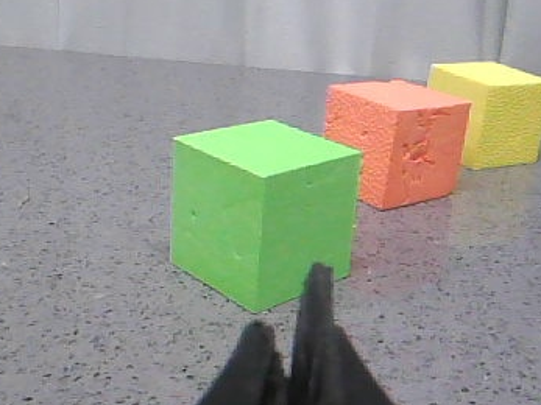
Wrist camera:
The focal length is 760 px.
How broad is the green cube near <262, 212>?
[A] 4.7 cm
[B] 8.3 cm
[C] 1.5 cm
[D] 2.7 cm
[B] 8.3 cm
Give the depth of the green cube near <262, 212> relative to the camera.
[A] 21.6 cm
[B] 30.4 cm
[B] 30.4 cm
